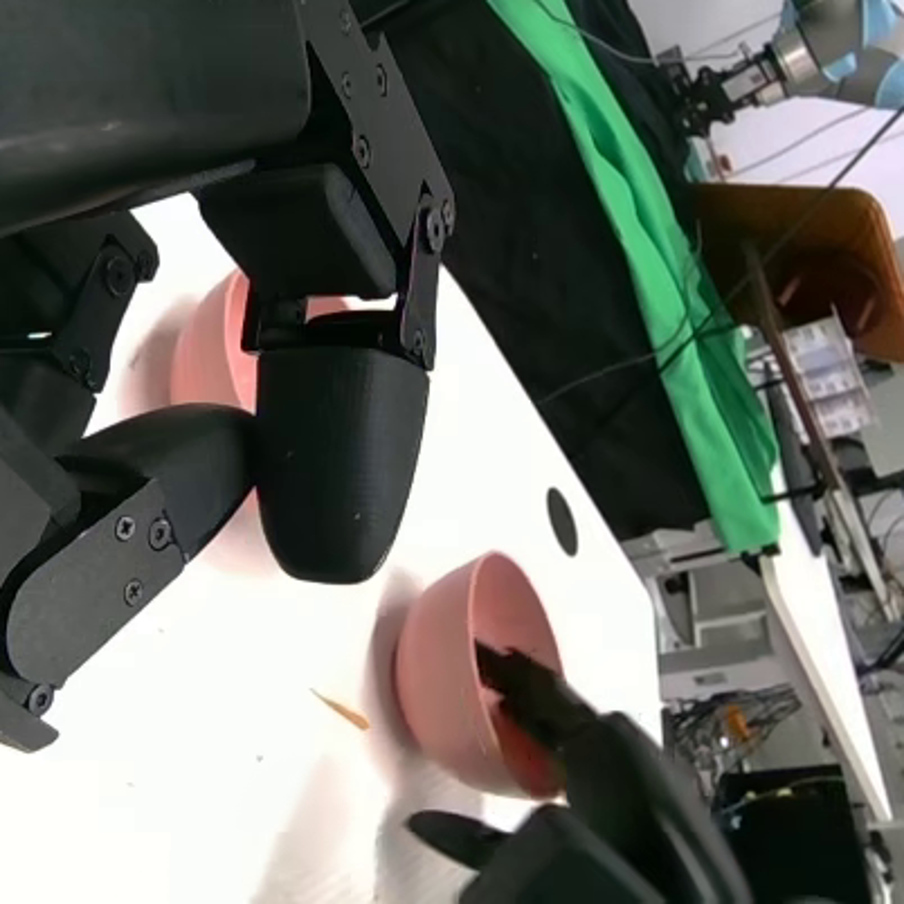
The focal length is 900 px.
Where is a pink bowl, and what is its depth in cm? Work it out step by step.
Position in the image: (466, 601)
Edges: (473, 563), (482, 790)
Span in pixels = sqrt((482 - 473)^2 + (790 - 563)^2) = 227 px
Physical span ≈ 10.1 cm
Depth = focal length * physical span / span in pixels = 900 * 10.1 / 227 = 40.0 cm
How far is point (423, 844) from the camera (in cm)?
41.1
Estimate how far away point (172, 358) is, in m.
0.383
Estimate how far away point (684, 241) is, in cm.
114.0
